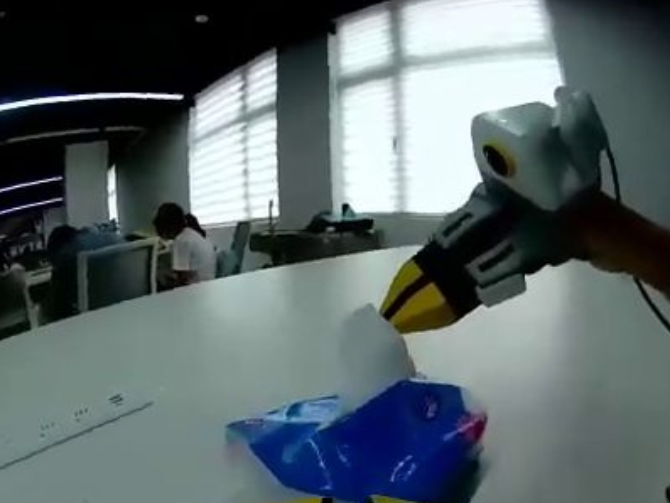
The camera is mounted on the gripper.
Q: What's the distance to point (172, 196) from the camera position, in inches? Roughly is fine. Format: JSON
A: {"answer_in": 186}
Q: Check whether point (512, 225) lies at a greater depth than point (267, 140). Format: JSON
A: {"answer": false}
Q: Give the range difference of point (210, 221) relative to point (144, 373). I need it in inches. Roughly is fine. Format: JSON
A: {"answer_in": 155}
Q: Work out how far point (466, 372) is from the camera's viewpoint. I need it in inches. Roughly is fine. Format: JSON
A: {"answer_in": 13}
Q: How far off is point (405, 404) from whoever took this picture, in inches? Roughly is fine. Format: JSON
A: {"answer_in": 7}
